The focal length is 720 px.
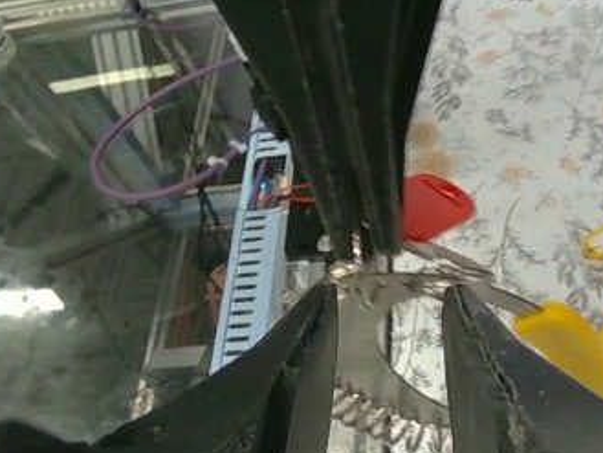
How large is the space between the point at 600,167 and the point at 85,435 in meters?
0.434

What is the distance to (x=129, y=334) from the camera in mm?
582

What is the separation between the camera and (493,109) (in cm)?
60.0

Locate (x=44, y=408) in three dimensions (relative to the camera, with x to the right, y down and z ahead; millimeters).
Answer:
(-190, 135, 567)

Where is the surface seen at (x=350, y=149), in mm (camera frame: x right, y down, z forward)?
(11, -17, 157)

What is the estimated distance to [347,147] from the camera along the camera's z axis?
15.7 centimetres

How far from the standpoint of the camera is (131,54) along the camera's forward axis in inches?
31.22

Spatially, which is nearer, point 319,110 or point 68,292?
point 319,110

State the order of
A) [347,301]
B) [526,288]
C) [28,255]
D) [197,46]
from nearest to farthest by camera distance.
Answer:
[347,301]
[526,288]
[28,255]
[197,46]

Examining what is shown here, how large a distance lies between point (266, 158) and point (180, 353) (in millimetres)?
186

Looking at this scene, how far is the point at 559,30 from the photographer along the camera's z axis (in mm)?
629

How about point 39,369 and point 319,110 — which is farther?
point 39,369

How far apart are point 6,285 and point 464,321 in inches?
23.76

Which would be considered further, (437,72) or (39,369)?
(437,72)

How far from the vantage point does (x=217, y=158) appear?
0.655 meters

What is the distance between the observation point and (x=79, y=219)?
67.1 cm

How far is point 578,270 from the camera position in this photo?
0.494 metres

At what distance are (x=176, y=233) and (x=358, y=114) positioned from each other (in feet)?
1.613

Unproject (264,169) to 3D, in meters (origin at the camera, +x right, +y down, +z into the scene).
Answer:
(-0.030, -0.050, 0.634)

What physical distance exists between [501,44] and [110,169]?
381mm

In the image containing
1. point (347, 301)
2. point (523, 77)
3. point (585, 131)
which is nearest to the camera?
point (347, 301)

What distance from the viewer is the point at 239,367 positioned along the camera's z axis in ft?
0.328

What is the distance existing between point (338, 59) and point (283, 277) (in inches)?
16.83
